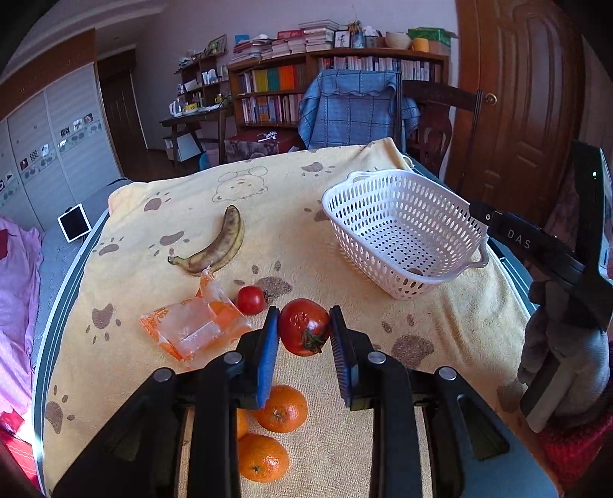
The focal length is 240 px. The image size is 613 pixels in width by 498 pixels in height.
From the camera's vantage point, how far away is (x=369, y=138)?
1055 millimetres

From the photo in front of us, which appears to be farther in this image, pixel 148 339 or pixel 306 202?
pixel 306 202

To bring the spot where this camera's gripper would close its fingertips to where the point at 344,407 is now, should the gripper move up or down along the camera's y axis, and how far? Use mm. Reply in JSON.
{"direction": "down", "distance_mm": 92}

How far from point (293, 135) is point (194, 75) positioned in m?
1.81

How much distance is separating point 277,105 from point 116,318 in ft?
5.78

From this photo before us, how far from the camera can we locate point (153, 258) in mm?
285

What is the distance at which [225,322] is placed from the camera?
0.602 ft

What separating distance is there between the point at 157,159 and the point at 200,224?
3.91 meters

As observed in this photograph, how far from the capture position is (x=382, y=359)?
2.91 inches

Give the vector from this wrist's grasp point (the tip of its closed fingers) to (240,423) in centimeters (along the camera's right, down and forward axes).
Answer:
(-4.7, 8.9, 0.3)

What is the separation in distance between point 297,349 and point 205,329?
0.10 metres

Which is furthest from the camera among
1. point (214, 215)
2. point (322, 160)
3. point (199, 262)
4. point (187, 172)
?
point (187, 172)

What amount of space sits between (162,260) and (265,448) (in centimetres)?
26.7

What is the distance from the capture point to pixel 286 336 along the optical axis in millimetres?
112

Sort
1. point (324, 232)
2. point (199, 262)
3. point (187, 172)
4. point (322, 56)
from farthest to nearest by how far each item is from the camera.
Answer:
point (187, 172)
point (322, 56)
point (324, 232)
point (199, 262)

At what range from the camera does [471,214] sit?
188 mm

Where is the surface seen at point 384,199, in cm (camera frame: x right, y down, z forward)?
(11.1, -7.4, 30.9)

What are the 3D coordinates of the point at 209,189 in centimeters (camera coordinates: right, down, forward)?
(-17.8, -11.9, 40.7)

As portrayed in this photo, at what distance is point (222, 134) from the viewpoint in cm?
172.2

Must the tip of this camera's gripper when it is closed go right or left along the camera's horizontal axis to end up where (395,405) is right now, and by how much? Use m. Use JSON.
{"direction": "right", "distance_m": 0.026}

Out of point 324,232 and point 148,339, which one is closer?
point 148,339

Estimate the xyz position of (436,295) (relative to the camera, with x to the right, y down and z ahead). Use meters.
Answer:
(0.148, 0.048, 0.233)

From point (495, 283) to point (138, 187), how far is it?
0.68 m

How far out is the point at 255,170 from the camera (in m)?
0.44

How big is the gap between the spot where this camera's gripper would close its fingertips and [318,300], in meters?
0.11

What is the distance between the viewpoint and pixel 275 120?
5.265 ft

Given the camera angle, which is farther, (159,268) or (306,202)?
(306,202)
